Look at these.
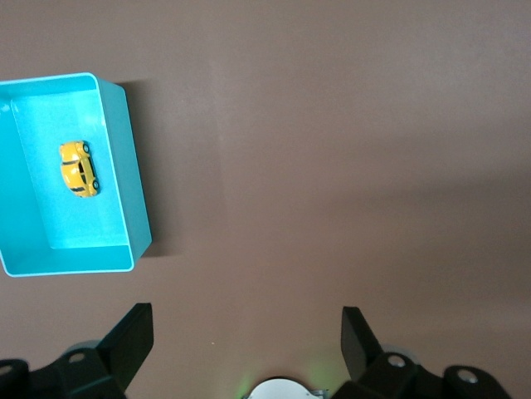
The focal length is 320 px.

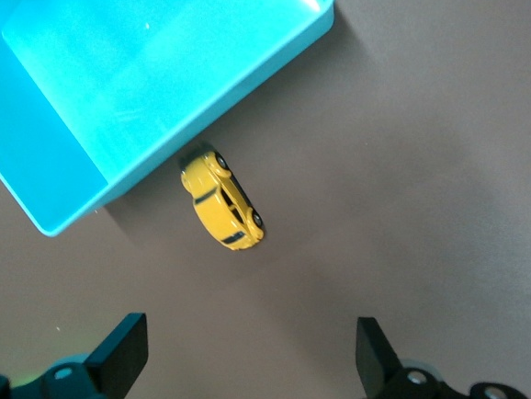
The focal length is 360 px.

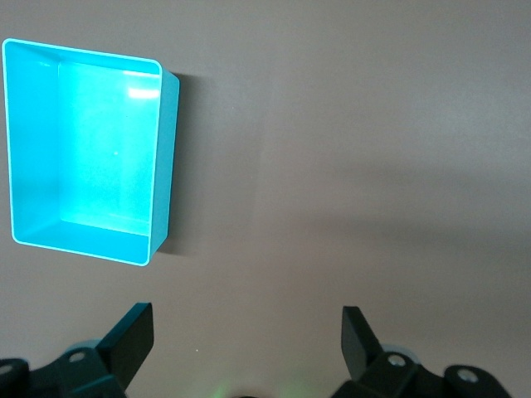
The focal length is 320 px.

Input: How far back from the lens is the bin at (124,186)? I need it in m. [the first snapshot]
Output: Approx. 0.544 m.
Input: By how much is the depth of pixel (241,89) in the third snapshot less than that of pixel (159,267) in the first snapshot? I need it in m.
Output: 0.109 m.
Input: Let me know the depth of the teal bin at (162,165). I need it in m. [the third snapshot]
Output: Approx. 0.532 m.
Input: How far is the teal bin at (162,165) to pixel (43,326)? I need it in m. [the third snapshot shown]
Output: Approx. 0.490 m.
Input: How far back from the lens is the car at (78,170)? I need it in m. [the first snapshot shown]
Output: Approx. 0.578 m.
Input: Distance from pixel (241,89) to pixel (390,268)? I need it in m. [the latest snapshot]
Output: Approx. 0.424 m.
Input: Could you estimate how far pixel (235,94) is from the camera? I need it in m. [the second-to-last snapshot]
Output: Approx. 0.290 m.
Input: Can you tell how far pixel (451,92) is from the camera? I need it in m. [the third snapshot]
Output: Approx. 0.522 m.
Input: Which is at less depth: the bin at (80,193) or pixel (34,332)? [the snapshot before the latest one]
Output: The bin at (80,193).
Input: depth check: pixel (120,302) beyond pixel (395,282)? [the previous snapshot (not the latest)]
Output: Yes.
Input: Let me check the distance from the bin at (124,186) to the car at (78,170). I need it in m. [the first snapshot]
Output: Approx. 0.110 m.
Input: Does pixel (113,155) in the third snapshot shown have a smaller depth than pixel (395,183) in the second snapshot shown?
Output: No.
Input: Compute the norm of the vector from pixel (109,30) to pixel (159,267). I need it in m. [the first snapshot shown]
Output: Approx. 0.444 m.
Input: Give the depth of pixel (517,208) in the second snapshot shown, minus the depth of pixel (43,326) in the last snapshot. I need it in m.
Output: -0.399 m.
